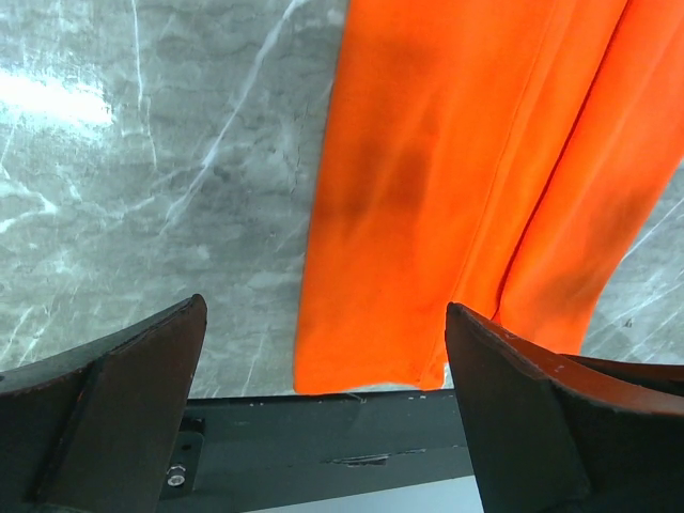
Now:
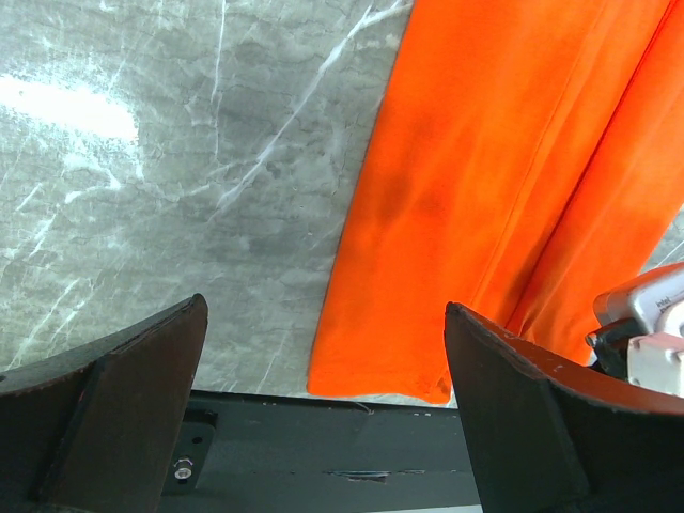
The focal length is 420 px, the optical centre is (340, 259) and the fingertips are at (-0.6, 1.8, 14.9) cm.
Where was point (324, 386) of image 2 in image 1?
[311, 383]
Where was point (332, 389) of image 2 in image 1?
[320, 385]
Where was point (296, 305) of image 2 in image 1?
[269, 307]
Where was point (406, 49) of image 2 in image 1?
[352, 25]
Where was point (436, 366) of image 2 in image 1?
[425, 353]
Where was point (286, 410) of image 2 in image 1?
[275, 409]
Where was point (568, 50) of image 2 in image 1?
[539, 6]
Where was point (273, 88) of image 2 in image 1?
[206, 85]
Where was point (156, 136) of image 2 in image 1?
[85, 152]
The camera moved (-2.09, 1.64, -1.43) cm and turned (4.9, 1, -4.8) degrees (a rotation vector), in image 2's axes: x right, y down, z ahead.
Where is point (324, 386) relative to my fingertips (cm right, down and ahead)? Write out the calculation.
Match in image 1: (311, 383)
Lens distortion: small
Corrected for the turn = (311, 383) rotated by (-4.9, -1, 4.8) degrees = (291, 420)
Shift in y = 420 − 386 = 34 px
Pixels from centre = 420 − 259 = 161 px
Depth = (focal length × move down − pixels from centre × move ahead) ÷ shift = (420 × 1.64 − 161 × (-1.43)) ÷ 34 = (688.8 − (-230.23)) ÷ 34 = 919.03 ÷ 34 = 27.0 cm
Right of the camera = (x − centre x) × depth ÷ focal length = (324 − 340) × 27.0 ÷ 420 = -1.0 cm
Down from the camera = (y − centre y) × depth ÷ focal length = (386 − 259) × 27.0 ÷ 420 = 8.2 cm
Offset = (right, down, depth) − fingertips = (-1.0, 8.2, 27.0) − (-0.6, 1.8, 14.9) = (-0.4, 6.4, 12.1) cm
Is that point where the fingertips would close? no
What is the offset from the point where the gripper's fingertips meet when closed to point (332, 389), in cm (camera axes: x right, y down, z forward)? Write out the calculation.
Match in image 1: (320, 385)
Lens distortion: small
Corrected for the turn = (320, 385) rotated by (-4.9, -1, 4.8) degrees = (300, 423)
Shift in y = 423 − 389 = 34 px
Pixels from centre = 423 − 259 = 164 px
Depth = (focal length × move down − pixels from centre × move ahead) ÷ shift = (420 × 1.64 − 164 × (-1.43)) ÷ 34 = (688.8 − (-234.52)) ÷ 34 = 923.32 ÷ 34 = 27.2 cm
Right of the camera = (x − centre x) × depth ÷ focal length = (332 − 340) × 27.2 ÷ 420 = -0.5 cm
Down from the camera = (y − centre y) × depth ÷ focal length = (389 − 259) × 27.2 ÷ 420 = 8.4 cm
Offset = (right, down, depth) − fingertips = (-0.5, 8.4, 27.2) − (-0.6, 1.8, 14.9) = (0.1, 6.6, 12.3) cm
Is that point where the fingertips would close? no
